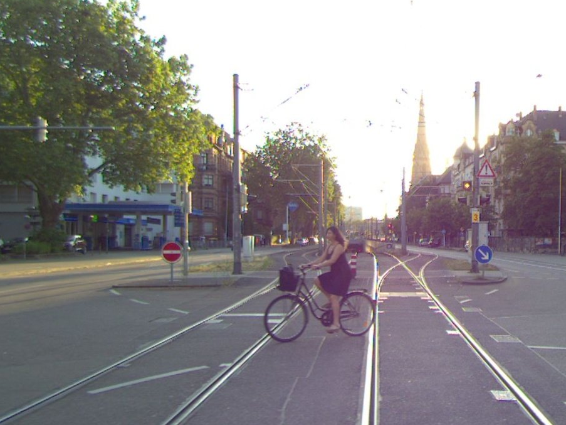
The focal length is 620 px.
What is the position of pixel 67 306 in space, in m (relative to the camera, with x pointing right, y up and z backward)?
(-4.50, -1.97, -14.54)

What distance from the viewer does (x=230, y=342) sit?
347 inches

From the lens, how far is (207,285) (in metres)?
19.2

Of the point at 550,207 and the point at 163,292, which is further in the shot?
the point at 550,207

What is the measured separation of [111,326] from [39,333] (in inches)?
39.4

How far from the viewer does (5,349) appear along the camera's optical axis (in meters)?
9.03

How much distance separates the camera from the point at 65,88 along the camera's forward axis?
42710 mm

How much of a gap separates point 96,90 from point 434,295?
48979 mm

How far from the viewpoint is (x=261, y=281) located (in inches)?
784

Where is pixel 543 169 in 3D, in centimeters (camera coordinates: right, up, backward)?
(2551, 419, -5732)

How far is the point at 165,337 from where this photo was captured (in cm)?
951

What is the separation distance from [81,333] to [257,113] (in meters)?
15.3

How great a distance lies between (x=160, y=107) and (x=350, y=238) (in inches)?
1835

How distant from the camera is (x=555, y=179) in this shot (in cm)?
5902

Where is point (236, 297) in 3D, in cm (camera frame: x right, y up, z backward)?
(-103, -195, -1518)

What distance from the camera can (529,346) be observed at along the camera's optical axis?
25.6ft

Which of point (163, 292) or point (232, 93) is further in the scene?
point (232, 93)

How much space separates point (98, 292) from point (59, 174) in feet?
126

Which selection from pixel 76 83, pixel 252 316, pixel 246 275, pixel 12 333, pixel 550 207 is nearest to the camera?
pixel 12 333

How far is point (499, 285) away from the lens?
16864 mm

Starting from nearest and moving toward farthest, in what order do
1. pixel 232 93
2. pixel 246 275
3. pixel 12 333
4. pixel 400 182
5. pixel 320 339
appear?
pixel 320 339 < pixel 12 333 < pixel 246 275 < pixel 232 93 < pixel 400 182

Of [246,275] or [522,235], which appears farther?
[522,235]

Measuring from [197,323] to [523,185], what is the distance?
57.5 m
